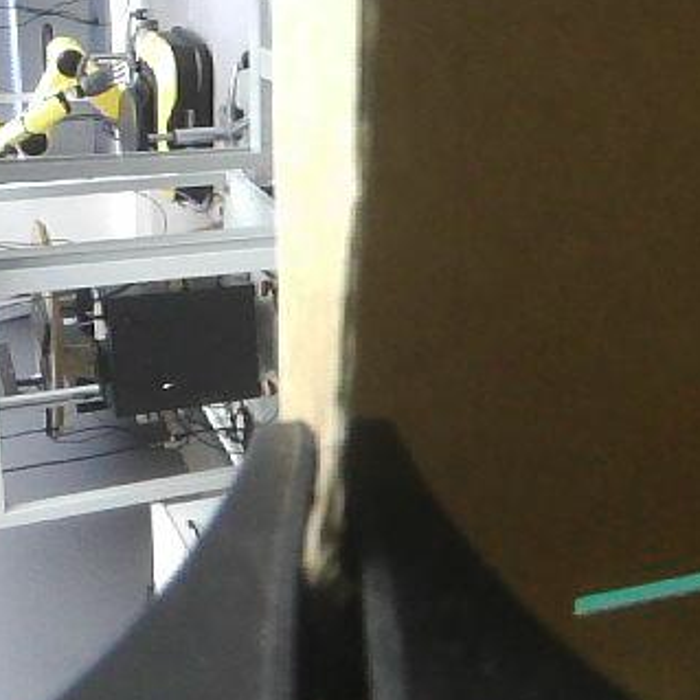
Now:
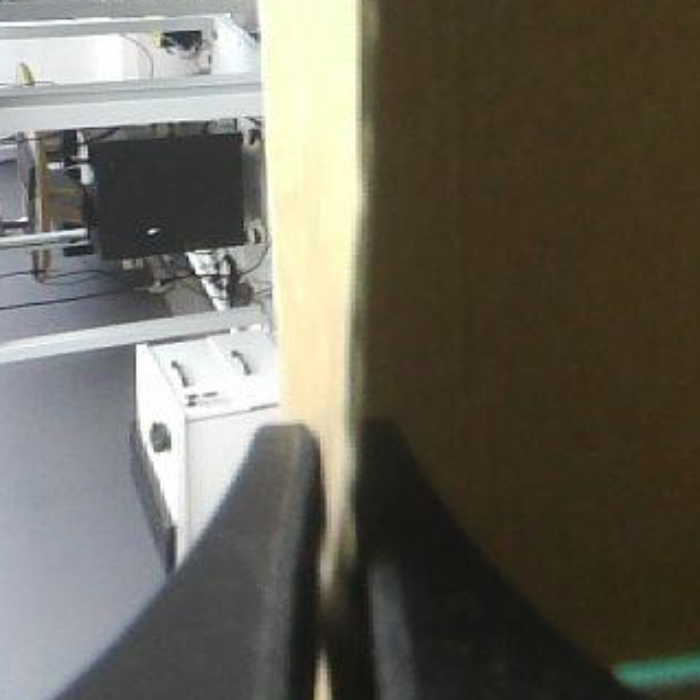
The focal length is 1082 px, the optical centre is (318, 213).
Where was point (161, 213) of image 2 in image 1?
[175, 367]
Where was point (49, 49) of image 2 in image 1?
[65, 208]
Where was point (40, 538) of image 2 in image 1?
out of view
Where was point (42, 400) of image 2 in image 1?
[55, 563]
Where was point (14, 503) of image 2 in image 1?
[25, 676]
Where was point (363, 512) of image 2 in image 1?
on the gripper
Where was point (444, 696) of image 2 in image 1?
on the gripper
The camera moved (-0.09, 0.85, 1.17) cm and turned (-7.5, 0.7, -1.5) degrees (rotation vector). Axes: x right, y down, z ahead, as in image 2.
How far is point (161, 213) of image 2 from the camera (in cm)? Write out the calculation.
Match in image 1: (175, 367)
Lens distortion: small
Without the rotation = (175, 367) rotated by (7.5, -0.7, 1.5) degrees = (161, 221)
Shift in y = 221 − 213 = 8 px, too small to triangulate
Estimated depth ≈ 141.0 cm
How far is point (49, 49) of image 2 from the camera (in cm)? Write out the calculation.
Match in image 1: (65, 208)
Lens distortion: small
Without the rotation = (65, 208) rotated by (7.5, -0.7, 1.5) degrees = (51, 58)
Shift in y = 58 − 49 = 9 px, too small to triangulate
Estimated depth ≈ 156.9 cm
